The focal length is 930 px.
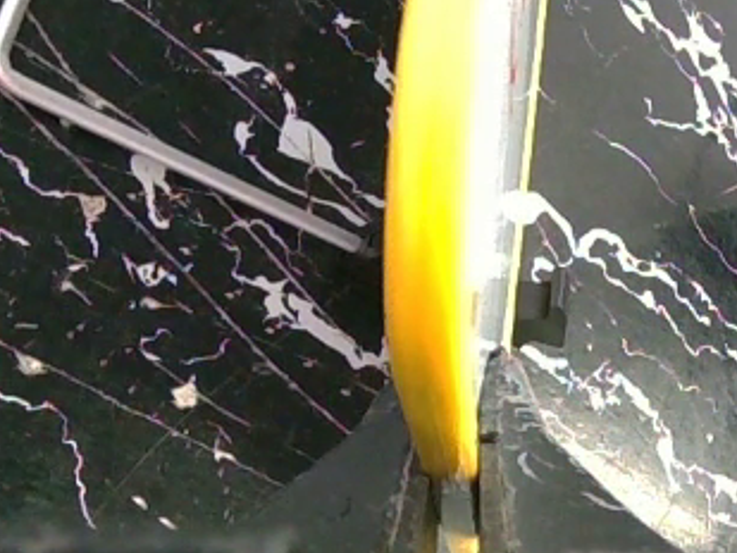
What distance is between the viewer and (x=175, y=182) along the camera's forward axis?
237 millimetres

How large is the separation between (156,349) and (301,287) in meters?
0.04

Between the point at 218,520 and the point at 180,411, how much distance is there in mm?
27

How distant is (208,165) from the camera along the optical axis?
9.49 inches

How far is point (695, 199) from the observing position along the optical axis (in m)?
0.38

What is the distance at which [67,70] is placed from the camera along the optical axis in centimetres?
22.7

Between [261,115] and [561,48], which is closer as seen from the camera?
[261,115]

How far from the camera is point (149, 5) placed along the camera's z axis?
24.4 cm

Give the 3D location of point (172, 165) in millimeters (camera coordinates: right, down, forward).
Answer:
(-48, -28, 237)

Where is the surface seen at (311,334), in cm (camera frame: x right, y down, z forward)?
(-1.5, 1.6, 25.1)

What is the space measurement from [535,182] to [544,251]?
2.5 centimetres

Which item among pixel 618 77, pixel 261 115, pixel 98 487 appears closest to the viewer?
pixel 98 487

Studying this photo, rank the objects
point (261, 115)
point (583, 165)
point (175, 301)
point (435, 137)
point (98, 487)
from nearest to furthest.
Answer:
point (435, 137)
point (98, 487)
point (175, 301)
point (261, 115)
point (583, 165)

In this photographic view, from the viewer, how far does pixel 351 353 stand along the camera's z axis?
0.26 m

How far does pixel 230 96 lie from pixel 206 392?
0.08 meters

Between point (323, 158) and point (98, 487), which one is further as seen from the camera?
point (323, 158)

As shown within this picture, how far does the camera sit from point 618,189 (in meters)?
0.35

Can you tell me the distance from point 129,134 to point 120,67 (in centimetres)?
1.8

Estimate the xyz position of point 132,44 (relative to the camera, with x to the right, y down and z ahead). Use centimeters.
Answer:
(-5.9, -5.8, 23.9)

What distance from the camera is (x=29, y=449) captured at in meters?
0.20

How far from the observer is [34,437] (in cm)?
20.4

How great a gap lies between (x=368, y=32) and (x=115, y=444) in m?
0.15

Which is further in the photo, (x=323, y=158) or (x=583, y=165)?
(x=583, y=165)
